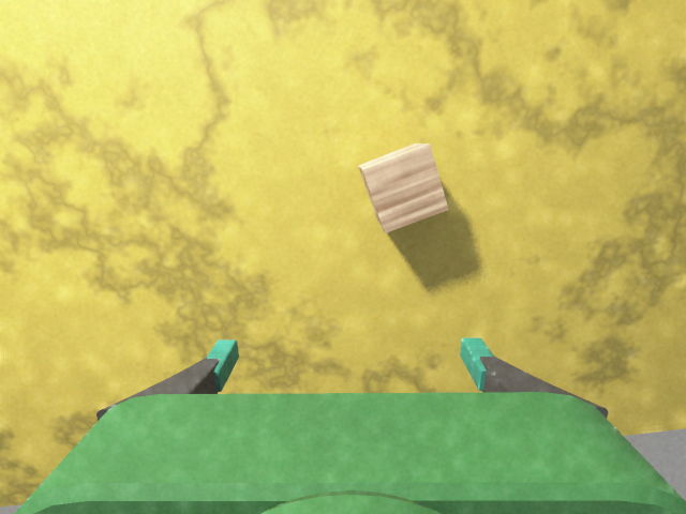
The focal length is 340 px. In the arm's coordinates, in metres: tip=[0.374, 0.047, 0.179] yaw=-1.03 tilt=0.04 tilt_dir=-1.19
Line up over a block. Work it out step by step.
Block: at (404, 186)
Spot straight below the gripper: (342, 259)
Gap right in the image ≈ 0.034 m
Gap up in the image ≈ 0.055 m
Image right, in the arm's axes = (cos(yaw), sin(yaw)) = (cos(-1.03), sin(-1.03)) = (0.515, -0.857)
Image up, in the arm's axes = (-sin(yaw), cos(yaw)) = (0.857, 0.515)
Move = gap right · image right + gap up · image up = 0.034 · (0.515, -0.857) + 0.055 · (0.857, 0.515) = (0.065, -0.001) m
Goal = tip + move = (0.374, 0.047) + (0.065, -0.001) = (0.439, 0.046) m
Distance to move = √(0.065² + (-0.001)²) = 0.065 m
Lined up to begin with (within 0.02 m)? 0.065 ≥ 0.02, so no
